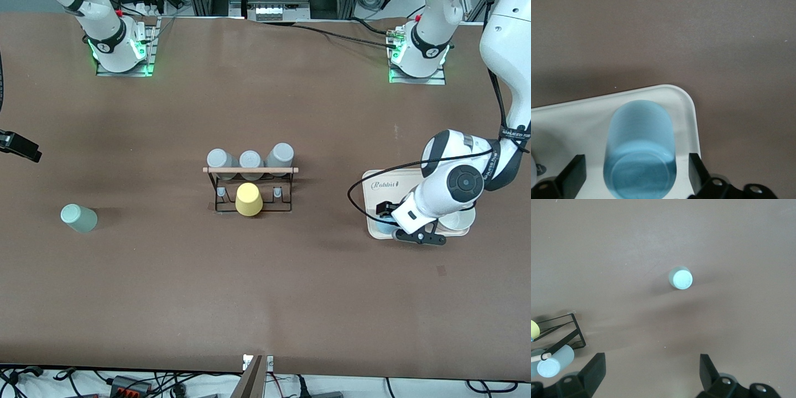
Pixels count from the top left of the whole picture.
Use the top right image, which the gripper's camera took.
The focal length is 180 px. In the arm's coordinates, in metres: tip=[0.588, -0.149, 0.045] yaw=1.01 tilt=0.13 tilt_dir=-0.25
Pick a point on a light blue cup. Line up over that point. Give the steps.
Light blue cup: at (639, 150)
Where the gripper would land: (637, 157)
Gap right in the image: about 0.002 m
Gap up in the image: about 0.026 m
Image right, in the arm's axes = (cos(yaw), sin(yaw)) = (cos(1.01), sin(1.01)) = (0.532, 0.847)
Image up, in the arm's axes = (-sin(yaw), cos(yaw)) = (-0.847, 0.532)
Move = gap right * image right + gap up * image up = 0.002 * (0.532, 0.847) + 0.026 * (-0.847, 0.532) = (-0.021, 0.016) m
Target = tip + move = (0.588, -0.149) + (-0.021, 0.016) = (0.567, -0.133) m
Length of the move = sqrt((-0.021)^2 + 0.016^2) = 0.026 m
Lined up to begin with (within 0.02 m)? 0.026 >= 0.02, so no
